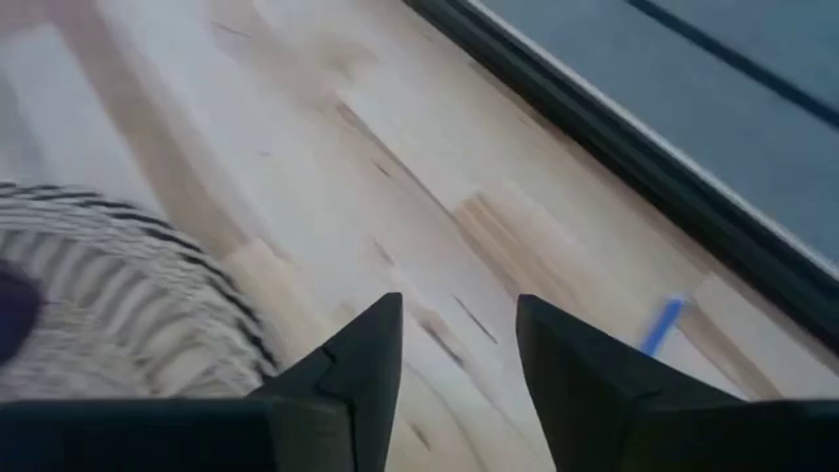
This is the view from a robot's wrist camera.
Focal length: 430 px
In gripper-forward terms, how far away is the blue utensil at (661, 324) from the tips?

Something like 8.4cm.

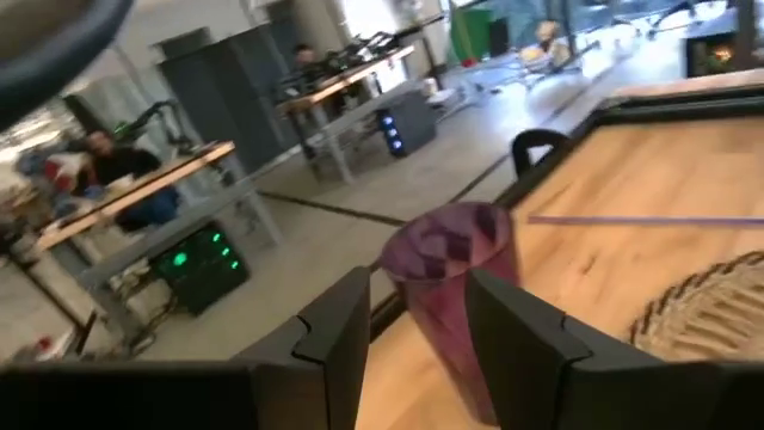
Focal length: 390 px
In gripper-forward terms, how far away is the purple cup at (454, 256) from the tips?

Something like 17.5cm.

